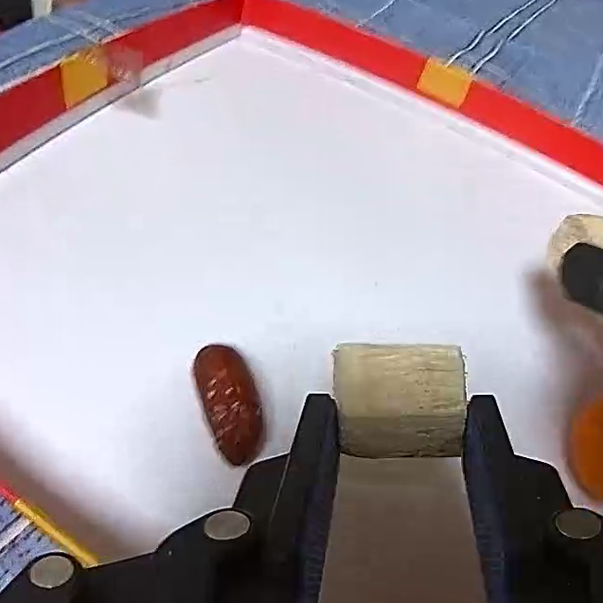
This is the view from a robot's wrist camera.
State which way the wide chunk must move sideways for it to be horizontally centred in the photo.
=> left
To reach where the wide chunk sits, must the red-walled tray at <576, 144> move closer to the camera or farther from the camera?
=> closer
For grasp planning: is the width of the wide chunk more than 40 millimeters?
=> no
